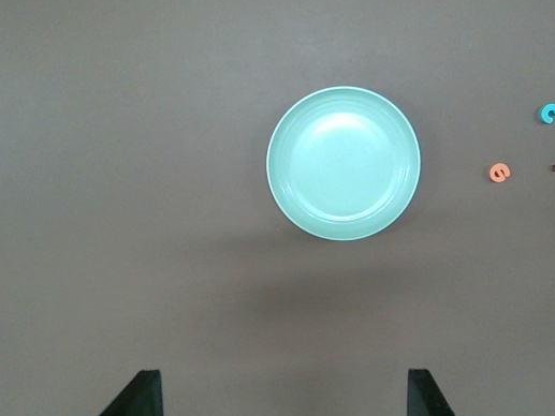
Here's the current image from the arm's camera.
L/R of the blue plate near (344, 160) w.r.t. gripper: Right
gripper advance to level with the blue plate near (344, 160): 398 millimeters
